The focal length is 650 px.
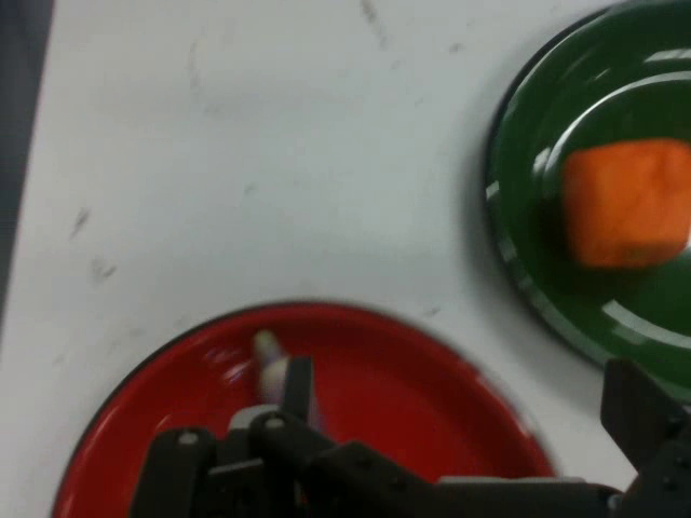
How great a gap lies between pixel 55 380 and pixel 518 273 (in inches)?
10.11

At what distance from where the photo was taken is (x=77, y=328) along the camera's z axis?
14.68 inches

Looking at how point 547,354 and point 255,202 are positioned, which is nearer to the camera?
point 547,354

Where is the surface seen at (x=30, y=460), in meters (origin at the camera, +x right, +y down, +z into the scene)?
(-0.170, 0.109, 0.356)

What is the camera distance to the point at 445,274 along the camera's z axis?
0.347 m

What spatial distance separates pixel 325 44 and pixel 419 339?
0.649ft

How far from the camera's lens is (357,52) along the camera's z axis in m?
0.393

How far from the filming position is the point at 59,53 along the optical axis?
42.9 centimetres

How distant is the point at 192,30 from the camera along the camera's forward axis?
416mm

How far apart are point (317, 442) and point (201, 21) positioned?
1.180ft

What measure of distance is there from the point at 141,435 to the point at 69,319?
89 millimetres

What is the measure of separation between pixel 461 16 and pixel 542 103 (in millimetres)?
83

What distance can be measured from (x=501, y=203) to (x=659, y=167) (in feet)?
0.232

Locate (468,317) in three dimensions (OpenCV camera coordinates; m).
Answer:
(0.063, 0.031, 0.339)

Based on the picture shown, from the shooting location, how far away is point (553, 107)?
0.347 meters

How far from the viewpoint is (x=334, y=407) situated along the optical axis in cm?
33.1

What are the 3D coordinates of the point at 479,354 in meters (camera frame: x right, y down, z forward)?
(0.068, 0.049, 0.332)

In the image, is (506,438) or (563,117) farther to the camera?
(563,117)

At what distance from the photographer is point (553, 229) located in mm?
332

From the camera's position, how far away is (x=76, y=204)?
396mm
